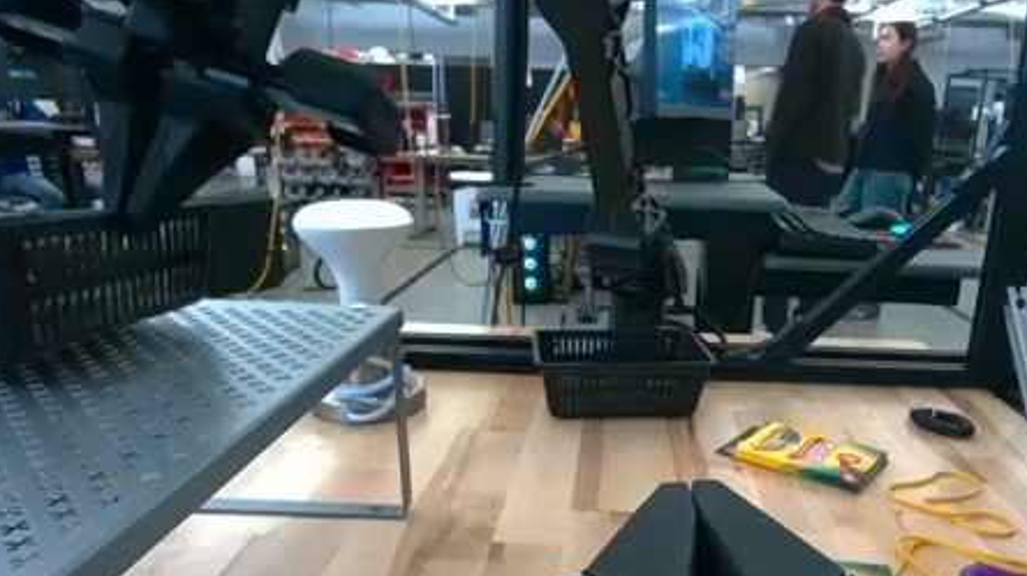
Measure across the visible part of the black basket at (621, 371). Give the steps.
Real size ≈ 14.2 cm
Edges: (544, 375), (709, 371)
Size in pixels = √((709 − 544)² + (375 − 371)²) = 165 px
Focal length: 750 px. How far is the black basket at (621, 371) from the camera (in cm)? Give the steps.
Depth = focal length × real size / size in pixels = 750 × 14.2 / 165 = 64.5 cm
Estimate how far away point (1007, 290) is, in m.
0.73
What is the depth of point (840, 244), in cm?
113.8
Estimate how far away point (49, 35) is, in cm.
32.5
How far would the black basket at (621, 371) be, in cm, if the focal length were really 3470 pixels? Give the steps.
Depth = focal length × real size / size in pixels = 3470 × 14.2 / 165 = 298.6 cm
